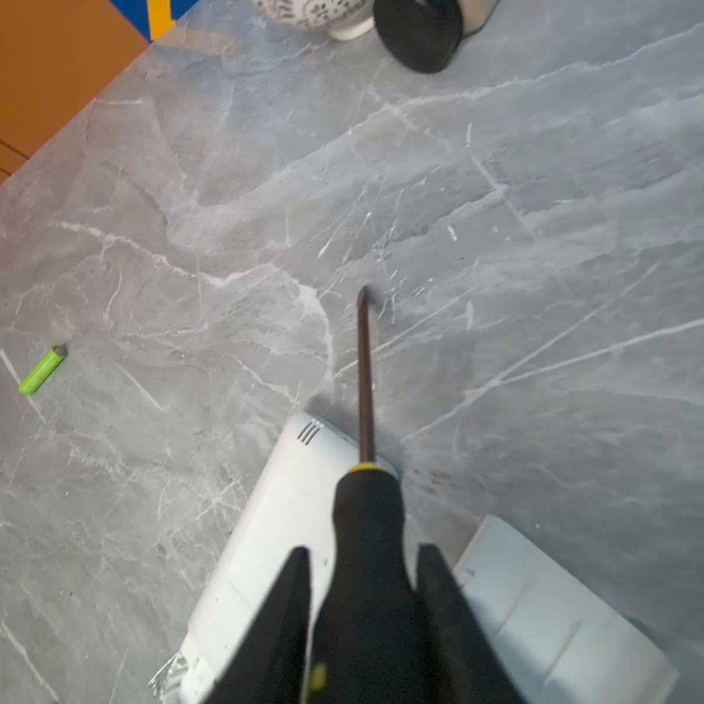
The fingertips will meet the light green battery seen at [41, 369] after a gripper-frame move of 23.5 cm to the left, 6.2 cm down and 19.3 cm forward.
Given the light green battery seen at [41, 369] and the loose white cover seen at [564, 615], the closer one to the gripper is the loose white cover.
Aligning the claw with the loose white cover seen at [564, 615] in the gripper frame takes 6.2 cm to the right and 3.6 cm down.
